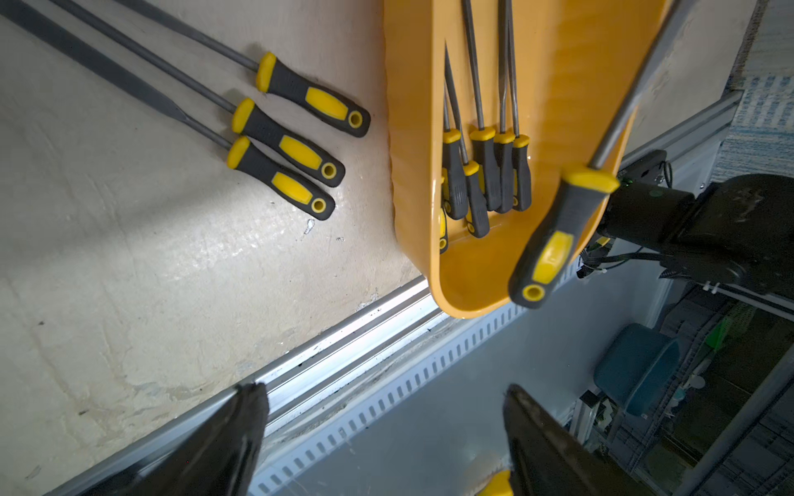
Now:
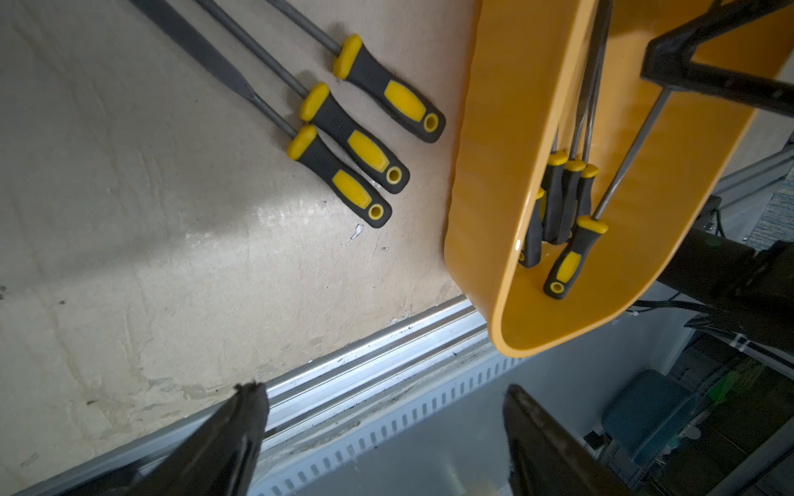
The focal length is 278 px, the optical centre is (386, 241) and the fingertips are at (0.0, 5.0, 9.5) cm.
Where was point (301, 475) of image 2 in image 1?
[297, 462]
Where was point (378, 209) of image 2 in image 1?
[320, 203]
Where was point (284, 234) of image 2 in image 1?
[239, 236]
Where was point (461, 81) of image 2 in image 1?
[381, 78]
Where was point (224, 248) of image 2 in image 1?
[185, 256]
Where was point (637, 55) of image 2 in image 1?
[548, 29]
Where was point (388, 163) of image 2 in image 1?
[321, 160]
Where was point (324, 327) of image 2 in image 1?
[294, 319]
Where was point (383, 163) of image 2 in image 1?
[317, 161]
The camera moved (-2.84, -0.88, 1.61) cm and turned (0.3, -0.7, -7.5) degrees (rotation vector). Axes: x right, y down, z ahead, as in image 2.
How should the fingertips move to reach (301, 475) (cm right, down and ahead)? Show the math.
In image 1: (297, 462)
Lens distortion: small, but non-square pixels can throw off triangulation
Depth ≈ 23.2 cm
Right of the camera ≈ -7.1 cm
Down from the camera ≈ 18.3 cm
Offset = (right, down, depth) − fingertips = (-7.1, 18.3, 23.2) − (0.0, 5.0, 9.5) = (-7.1, 13.3, 13.7) cm
Between the fingers? no
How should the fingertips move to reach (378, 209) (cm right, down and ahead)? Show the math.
In image 1: (320, 203)
Lens distortion: small
Without the rotation = (320, 203) rotated by (-0.3, 0.7, 7.5) degrees = (329, 197)
Shift in x = 329 − 378 = -49 px
Pixels from centre = 329 − 386 = -57 px
Depth = (focal length × move right − pixels from centre × move ahead) ÷ shift = (278 × (-2.84) − (-57) × 1.61) ÷ (-49) = (-789.52 − (-91.77)) ÷ (-49) = -697.75 ÷ (-49) = 14.2 cm
Right of the camera = (x − centre x) × depth ÷ focal length = (378 − 386) × 14.2 ÷ 278 = -0.4 cm
Down from the camera = (y − centre y) × depth ÷ focal length = (209 − 241) × 14.2 ÷ 278 = -1.6 cm
Offset = (right, down, depth) − fingertips = (-0.4, -1.6, 14.2) − (0.0, 5.0, 9.5) = (-0.4, -6.6, 4.7) cm
Between the fingers? no
